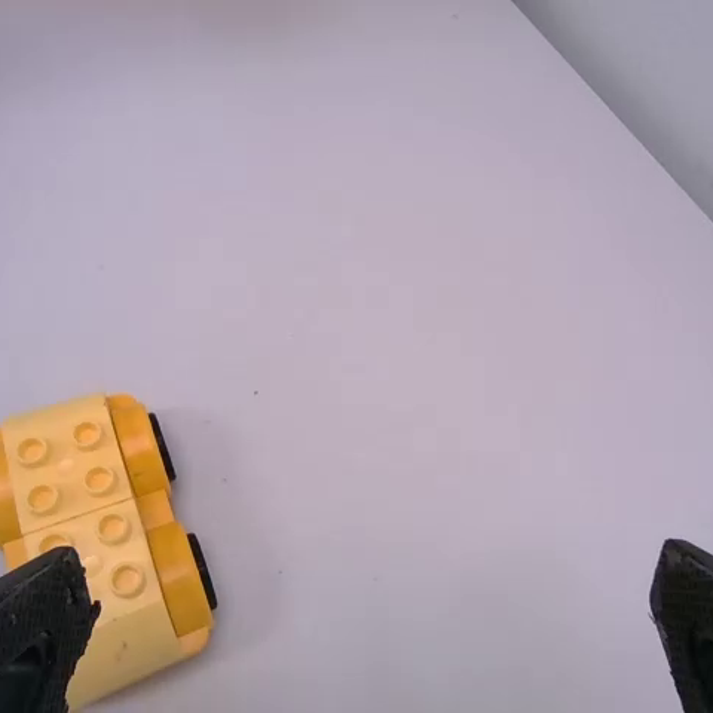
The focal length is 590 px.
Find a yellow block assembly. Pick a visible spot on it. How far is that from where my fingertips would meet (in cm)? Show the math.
Where the fingertips would meet: pixel (371, 576), depth ≈ 9.5 cm
Yellow block assembly: pixel (76, 474), depth ≈ 17.9 cm
Ahead = object depth - fingertip depth = 17.9 - 9.5 = 8.4 cm
Right of the fingertips ≈ -9.1 cm
Down from the fingertips ≈ 0.0 cm
Distance = sqrt(ahead^2 + right^2 + down^2) = sqrt(8.4^2 + (-9.1)^2 + 0.0^2) = 12.4 cm
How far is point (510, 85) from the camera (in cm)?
41.5
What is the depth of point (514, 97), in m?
0.408
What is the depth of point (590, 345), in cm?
30.3
